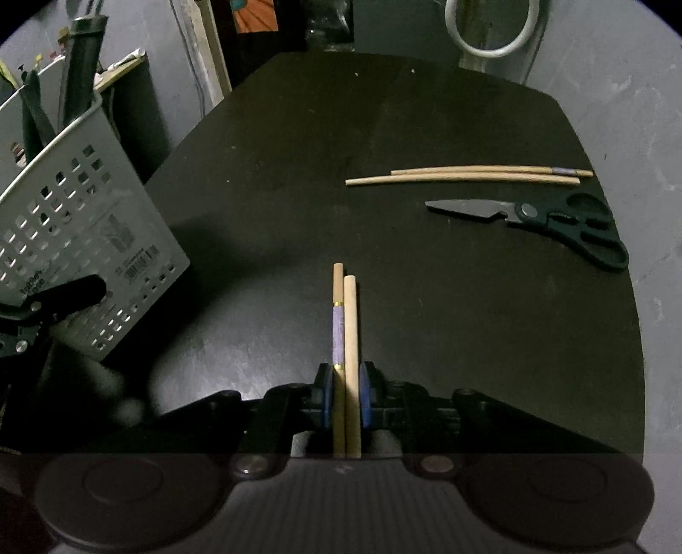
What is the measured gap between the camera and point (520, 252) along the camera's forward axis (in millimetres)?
213

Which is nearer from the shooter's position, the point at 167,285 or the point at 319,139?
the point at 167,285

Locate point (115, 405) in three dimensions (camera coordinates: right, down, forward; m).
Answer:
(-0.162, 0.076, 0.172)

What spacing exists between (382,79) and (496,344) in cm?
37.1

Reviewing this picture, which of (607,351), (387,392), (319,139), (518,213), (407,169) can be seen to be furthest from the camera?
(319,139)

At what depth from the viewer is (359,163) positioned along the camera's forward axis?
0.867 feet

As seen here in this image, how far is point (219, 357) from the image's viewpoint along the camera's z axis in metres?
0.187

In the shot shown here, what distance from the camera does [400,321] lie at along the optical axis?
19.3cm

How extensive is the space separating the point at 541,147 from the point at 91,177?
402mm

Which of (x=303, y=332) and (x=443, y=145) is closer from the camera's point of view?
(x=303, y=332)

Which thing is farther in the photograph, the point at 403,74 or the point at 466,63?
the point at 466,63

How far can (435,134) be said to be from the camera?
0.285m

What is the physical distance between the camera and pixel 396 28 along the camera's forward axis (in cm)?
75.7

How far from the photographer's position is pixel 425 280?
205 mm

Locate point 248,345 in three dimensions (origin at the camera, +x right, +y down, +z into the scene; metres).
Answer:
(-0.060, 0.029, 0.190)

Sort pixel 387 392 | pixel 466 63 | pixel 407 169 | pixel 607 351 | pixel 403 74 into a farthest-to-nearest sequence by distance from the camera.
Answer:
pixel 466 63 > pixel 403 74 > pixel 407 169 > pixel 607 351 > pixel 387 392

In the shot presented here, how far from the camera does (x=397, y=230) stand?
0.740 feet

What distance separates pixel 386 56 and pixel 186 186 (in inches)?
15.03

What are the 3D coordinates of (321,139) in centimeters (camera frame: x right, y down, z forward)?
(-2.4, -15.7, 28.6)

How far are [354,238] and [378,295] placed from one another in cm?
4.9

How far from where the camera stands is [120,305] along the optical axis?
0.174m

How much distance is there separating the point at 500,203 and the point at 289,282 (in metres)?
0.180

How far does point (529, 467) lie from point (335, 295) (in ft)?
0.498
